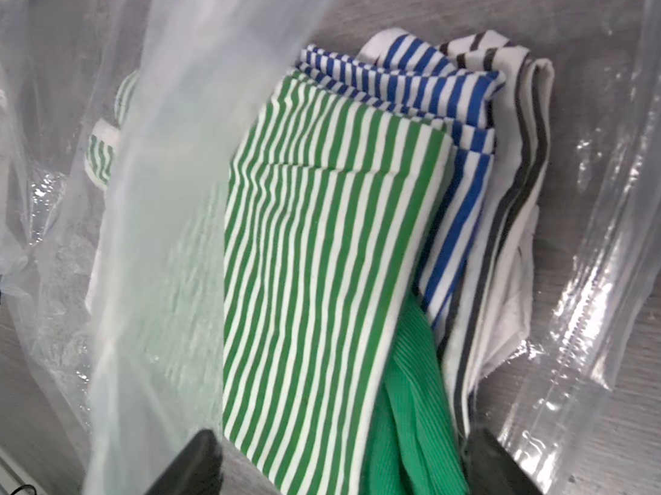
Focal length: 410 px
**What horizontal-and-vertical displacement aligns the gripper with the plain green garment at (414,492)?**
The offset is 2.2 centimetres to the right and 8.2 centimetres down.

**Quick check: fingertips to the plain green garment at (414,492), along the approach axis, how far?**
The plain green garment at (414,492): 4.0 centimetres.

